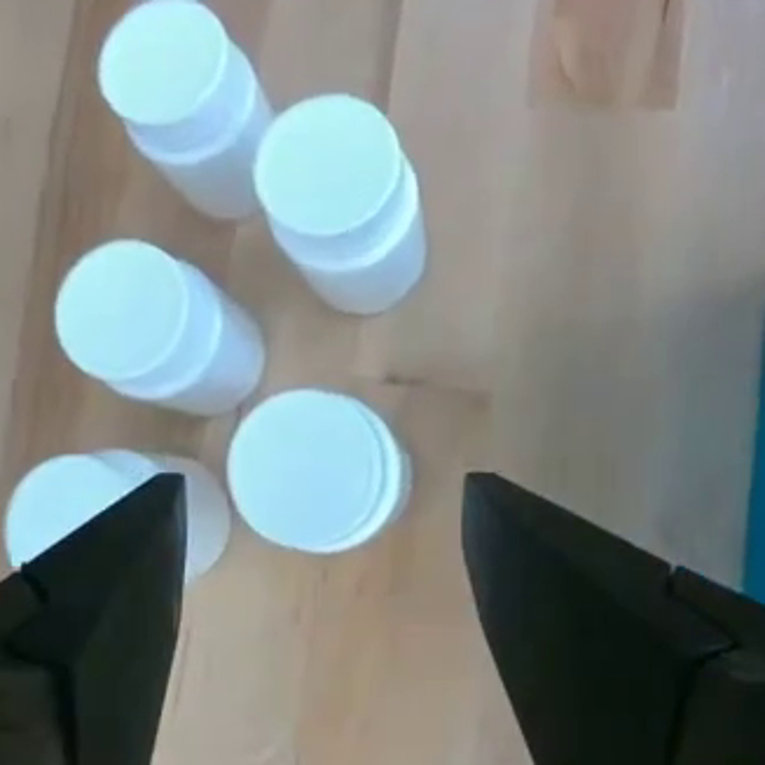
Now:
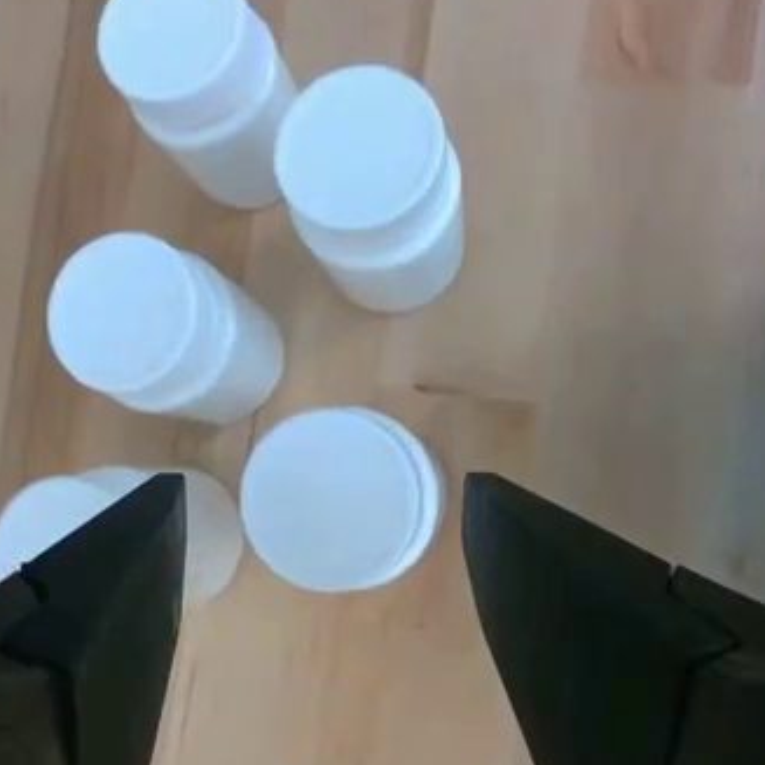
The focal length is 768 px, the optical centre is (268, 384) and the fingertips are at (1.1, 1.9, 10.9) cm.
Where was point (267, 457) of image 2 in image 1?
[253, 432]
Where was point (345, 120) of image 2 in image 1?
[317, 142]
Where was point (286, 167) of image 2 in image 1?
[264, 181]
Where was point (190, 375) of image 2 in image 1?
[181, 367]
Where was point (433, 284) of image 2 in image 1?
[398, 286]
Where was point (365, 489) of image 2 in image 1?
[338, 458]
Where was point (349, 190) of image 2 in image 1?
[322, 201]
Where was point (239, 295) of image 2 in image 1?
[224, 297]
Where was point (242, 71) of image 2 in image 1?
[225, 99]
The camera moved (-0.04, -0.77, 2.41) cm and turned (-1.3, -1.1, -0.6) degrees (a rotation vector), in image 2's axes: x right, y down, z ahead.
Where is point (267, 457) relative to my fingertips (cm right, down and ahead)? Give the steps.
Match in image 1: (253, 432)
Lens distortion: small
Corrected for the turn = (253, 432) rotated by (1.3, 1.1, 0.6) degrees = (267, 414)
Parallax in y = 414 - 457 = -43 px
Pixels from centre = 414 - 384 = 30 px
Depth = (focal length * move down - pixels from centre * move ahead) / parallax = (768 * (-0.77) - 30 * 2.41) / (-43) = (-591.36 - 72.3) / (-43) = -663.66 / (-43) = 15.4 cm
Right of the camera = (x - centre x) * depth / focal length = (267 - 268) * 15.4 / 768 = 0.0 cm
Down from the camera = (y - centre y) * depth / focal length = (457 - 384) * 15.4 / 768 = 1.5 cm
From the fingertips = (right, down, depth) - fingertips = (0.0, 1.5, 15.4) - (1.1, 1.9, 10.9) = (-1.1, -0.4, 4.5) cm
Would the fingertips close on that exact spot? no
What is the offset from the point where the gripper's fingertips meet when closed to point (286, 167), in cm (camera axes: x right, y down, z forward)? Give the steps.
Match in image 1: (264, 181)
Lens distortion: small
Corrected for the turn = (264, 181) rotated by (1.3, 1.1, 0.6) degrees = (281, 162)
Parallax in x = 281 - 286 = -5 px, too small to triangulate
Estimated depth ≈ 16.4 cm
Right of the camera = (x - centre x) * depth / focal length = (286 - 268) * 16.4 / 768 = 0.4 cm
Down from the camera = (y - centre y) * depth / focal length = (167 - 384) * 16.4 / 768 = -4.6 cm
From the fingertips = (right, down, depth) - fingertips = (0.4, -4.6, 16.4) - (1.1, 1.9, 10.9) = (-0.7, -6.5, 5.5) cm
Would the fingertips close on that exact spot? no
